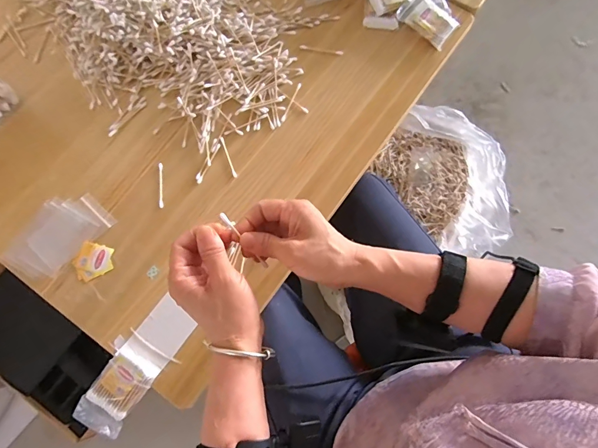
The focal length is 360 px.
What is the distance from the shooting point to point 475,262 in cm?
32.5

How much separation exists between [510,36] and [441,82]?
0.262 metres

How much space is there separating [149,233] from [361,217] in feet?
1.086

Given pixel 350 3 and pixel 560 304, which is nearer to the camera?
pixel 560 304

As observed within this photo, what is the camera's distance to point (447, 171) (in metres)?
0.993

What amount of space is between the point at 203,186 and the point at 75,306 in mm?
257

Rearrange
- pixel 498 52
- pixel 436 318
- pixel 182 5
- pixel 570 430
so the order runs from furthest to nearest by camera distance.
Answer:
1. pixel 498 52
2. pixel 182 5
3. pixel 436 318
4. pixel 570 430

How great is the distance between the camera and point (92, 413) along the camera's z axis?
1.646 ft

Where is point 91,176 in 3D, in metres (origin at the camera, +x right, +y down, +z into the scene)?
(-0.333, -0.074, 0.605)

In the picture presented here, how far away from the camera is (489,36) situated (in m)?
1.196

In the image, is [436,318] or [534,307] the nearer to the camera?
[534,307]

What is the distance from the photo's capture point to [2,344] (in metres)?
1.337

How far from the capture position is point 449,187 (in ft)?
3.217

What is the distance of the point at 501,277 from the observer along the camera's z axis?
12.24 inches

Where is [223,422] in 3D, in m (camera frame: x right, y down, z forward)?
(-0.060, 0.160, 0.282)

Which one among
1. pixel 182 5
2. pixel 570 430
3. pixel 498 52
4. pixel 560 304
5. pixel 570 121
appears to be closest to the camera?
pixel 570 430

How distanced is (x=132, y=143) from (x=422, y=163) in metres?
0.710

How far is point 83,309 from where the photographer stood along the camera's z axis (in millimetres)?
539

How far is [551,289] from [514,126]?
1.018m

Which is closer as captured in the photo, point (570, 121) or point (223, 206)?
point (223, 206)

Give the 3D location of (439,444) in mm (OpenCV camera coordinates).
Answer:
(100, 157, 237)

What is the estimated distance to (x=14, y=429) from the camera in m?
1.304

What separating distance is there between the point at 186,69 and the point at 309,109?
217 millimetres
